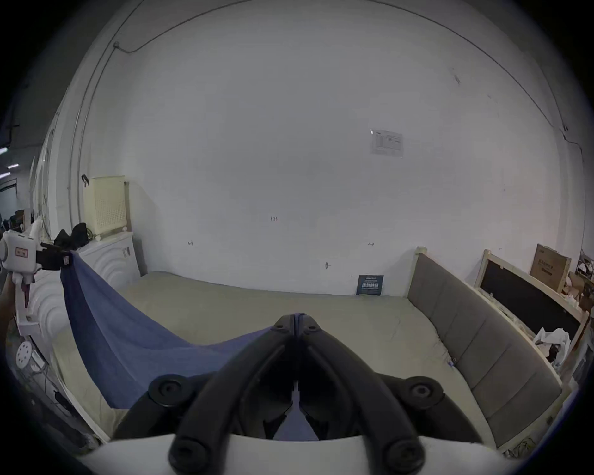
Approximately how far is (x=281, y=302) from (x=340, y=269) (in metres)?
0.42

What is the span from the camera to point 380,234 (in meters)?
1.03

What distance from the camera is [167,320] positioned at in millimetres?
703

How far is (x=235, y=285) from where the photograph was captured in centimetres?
119.8

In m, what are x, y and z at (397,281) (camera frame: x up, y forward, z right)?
(-0.303, 1.089, 0.691)

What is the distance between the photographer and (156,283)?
1.02 m

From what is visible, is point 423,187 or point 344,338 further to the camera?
point 423,187

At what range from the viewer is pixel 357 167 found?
0.96 m

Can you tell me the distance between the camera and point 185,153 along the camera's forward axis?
101.9 centimetres

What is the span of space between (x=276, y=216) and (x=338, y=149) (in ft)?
1.77

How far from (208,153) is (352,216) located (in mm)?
1003

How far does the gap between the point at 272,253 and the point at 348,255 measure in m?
0.48

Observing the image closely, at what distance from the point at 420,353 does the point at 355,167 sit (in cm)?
100.4

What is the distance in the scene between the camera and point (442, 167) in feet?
2.89

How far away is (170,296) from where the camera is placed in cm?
91.3

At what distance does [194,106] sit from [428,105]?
1644mm

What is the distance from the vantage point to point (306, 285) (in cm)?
115.1

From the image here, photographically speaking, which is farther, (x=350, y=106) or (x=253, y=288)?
(x=253, y=288)

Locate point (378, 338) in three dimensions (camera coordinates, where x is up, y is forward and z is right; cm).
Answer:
(-46.3, 68.1, 37.0)

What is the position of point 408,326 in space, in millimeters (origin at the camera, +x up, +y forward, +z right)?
(-450, 719, 560)

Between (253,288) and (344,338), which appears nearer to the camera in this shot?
(344,338)
